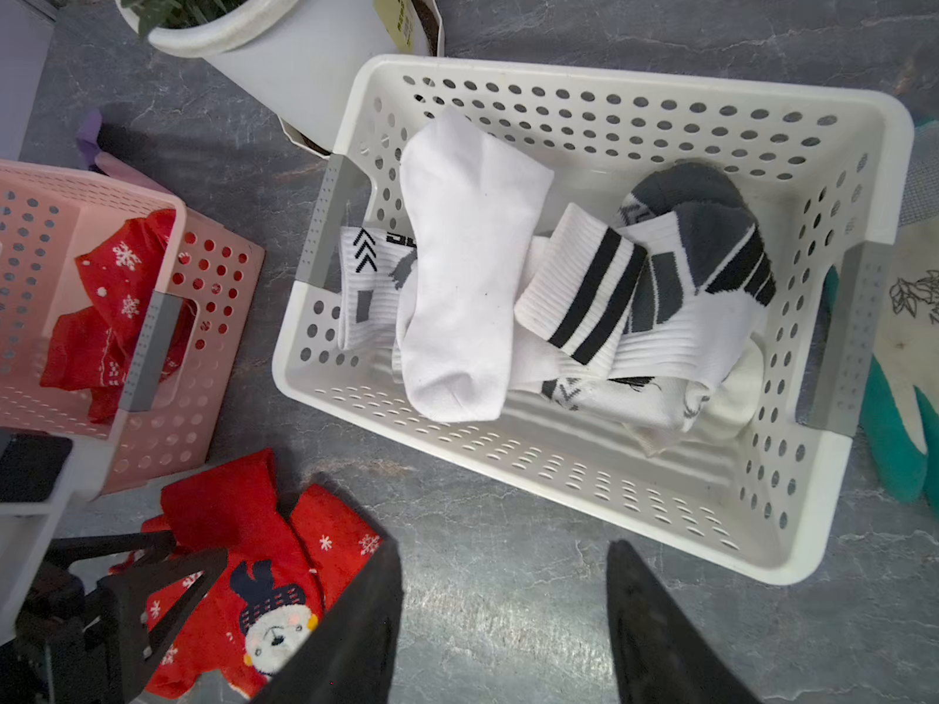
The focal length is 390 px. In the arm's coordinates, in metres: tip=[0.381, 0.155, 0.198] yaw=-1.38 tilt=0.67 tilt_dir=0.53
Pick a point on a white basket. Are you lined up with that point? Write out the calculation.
White basket: pixel (605, 487)
Where the gripper would land, going straight down: (554, 489)
Error right in the image ≈ 0.024 m
Error up in the image ≈ -0.004 m
Image right, in the arm's axes = (cos(yaw), sin(yaw)) = (cos(-1.38), sin(-1.38)) = (0.190, -0.982)
Image up, in the arm's axes = (-sin(yaw), cos(yaw)) = (0.982, 0.190)
Move = error right * image right + error up * image up = 0.024 * (0.190, -0.982) + (-0.004) * (0.982, 0.190) = (0.001, -0.024) m
Target = tip + move = (0.381, 0.155) + (0.001, -0.024) = (0.382, 0.131) m
Length of the move = sqrt(0.001^2 + (-0.024)^2) = 0.024 m
Lined up (within 0.02 m)? 0.024 >= 0.02, so no
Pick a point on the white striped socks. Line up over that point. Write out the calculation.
White striped socks: pixel (584, 288)
Where the gripper would land, going straight down: (554, 489)
Error right in the image ≈ 0.016 m
Error up in the image ≈ 0.096 m
Image right, in the arm's axes = (cos(yaw), sin(yaw)) = (cos(-1.38), sin(-1.38)) = (0.190, -0.982)
Image up, in the arm's axes = (-sin(yaw), cos(yaw)) = (0.982, 0.190)
Move = error right * image right + error up * image up = 0.016 * (0.190, -0.982) + 0.096 * (0.982, 0.190) = (0.097, 0.003) m
Target = tip + move = (0.381, 0.155) + (0.097, 0.003) = (0.478, 0.158) m
Length of the move = sqrt(0.097^2 + 0.003^2) = 0.097 m
Lined up to begin with (within 0.02 m)? 0.097 >= 0.02, so no
